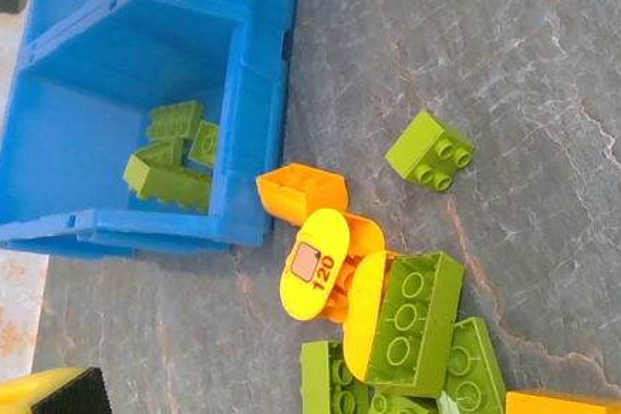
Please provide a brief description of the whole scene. A blue plastic bin containing several green toy bricks rests on a grey, stone-like surface. More green bricks and some orange and yellow pieces, one of them printed with the number 120, lie outside the bin. A yellow and black object, possibly part of the gripper, is visible in the lower left corner.
is the orange brick seen at <301, 192> more right than the gripper fingers
True or false? False
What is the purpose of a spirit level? A spirit level is used to check whether a surface is horizontal or vertical.
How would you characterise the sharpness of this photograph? Somewhat soft, with limited fine detail
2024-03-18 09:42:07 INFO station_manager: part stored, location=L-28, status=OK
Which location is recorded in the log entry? The recorded location is L-28.
fingertips to the orange brick seen at <301, 192>, forward component along the approach axis only? Give it in centimetres. Digits only. 21.4
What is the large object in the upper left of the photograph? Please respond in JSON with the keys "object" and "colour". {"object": "plastic bin", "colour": "blue"}
